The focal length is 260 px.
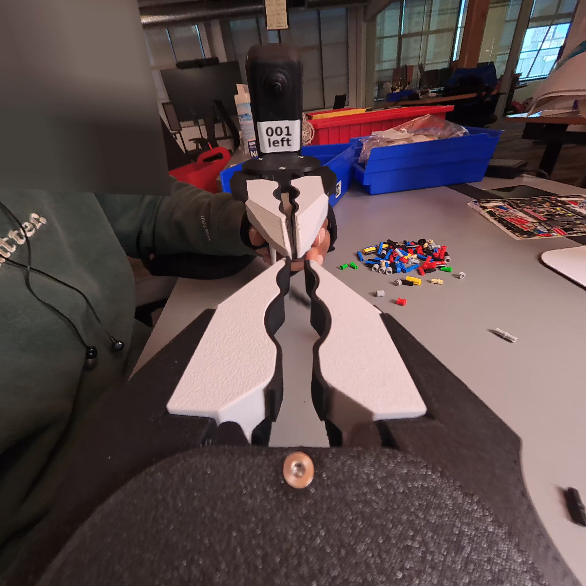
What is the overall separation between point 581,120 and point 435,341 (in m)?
2.108

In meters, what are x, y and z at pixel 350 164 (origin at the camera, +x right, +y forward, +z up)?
(0.140, 0.621, 0.311)

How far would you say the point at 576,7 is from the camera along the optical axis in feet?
10.386

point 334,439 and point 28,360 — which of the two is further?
point 28,360

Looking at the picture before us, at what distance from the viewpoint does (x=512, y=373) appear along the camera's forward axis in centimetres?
20.7

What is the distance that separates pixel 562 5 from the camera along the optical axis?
12.797 feet

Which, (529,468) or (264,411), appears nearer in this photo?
(264,411)

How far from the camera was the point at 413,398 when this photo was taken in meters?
0.067

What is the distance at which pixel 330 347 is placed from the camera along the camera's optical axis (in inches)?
3.19

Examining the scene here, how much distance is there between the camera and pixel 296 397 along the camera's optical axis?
0.216 metres

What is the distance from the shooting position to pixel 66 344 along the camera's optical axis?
0.793ft

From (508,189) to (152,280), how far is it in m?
0.741

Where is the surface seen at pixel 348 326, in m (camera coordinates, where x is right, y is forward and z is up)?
(0.019, 0.089, -0.011)

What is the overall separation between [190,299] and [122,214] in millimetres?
156

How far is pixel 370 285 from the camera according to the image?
0.324 metres

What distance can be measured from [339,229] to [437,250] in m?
0.175

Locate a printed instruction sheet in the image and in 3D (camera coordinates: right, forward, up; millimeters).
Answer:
[543,214], at (418, 422, 132)

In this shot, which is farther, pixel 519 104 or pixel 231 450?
pixel 519 104
